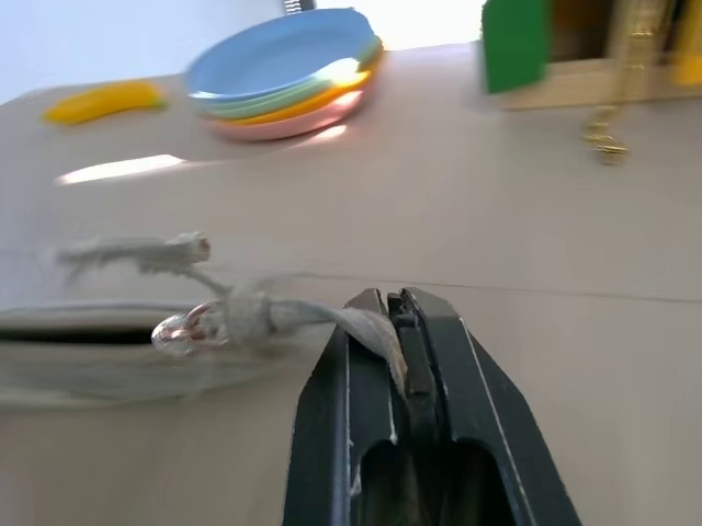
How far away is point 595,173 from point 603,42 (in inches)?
4.58

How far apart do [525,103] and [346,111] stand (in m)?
0.152

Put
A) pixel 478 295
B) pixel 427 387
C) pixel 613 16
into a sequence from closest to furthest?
pixel 427 387, pixel 478 295, pixel 613 16

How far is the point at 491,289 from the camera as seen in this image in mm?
213

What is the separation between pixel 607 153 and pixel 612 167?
0.050ft

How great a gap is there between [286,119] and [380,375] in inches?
13.49

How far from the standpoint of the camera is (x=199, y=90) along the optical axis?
0.419 meters

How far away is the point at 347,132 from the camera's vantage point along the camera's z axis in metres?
0.376

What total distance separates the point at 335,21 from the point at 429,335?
1.508 feet

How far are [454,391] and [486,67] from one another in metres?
0.338

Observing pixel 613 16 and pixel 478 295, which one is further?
pixel 613 16

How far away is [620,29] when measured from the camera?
29.5 centimetres

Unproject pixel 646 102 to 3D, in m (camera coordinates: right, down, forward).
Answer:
(0.218, -0.116, 0.308)

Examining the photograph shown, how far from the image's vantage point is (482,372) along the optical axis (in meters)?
0.064

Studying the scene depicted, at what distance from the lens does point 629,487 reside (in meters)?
0.135

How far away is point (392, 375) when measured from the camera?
6.4 centimetres

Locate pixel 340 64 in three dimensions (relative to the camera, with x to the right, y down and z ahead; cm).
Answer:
(-0.4, -16.7, 36.1)

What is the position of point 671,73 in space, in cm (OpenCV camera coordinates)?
(22.7, -13.1, 29.6)

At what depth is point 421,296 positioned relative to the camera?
0.082 m

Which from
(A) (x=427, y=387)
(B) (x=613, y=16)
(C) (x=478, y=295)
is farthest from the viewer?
(B) (x=613, y=16)

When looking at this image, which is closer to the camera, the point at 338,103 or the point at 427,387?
the point at 427,387

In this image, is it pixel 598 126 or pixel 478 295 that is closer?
pixel 478 295

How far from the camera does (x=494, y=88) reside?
0.344 meters
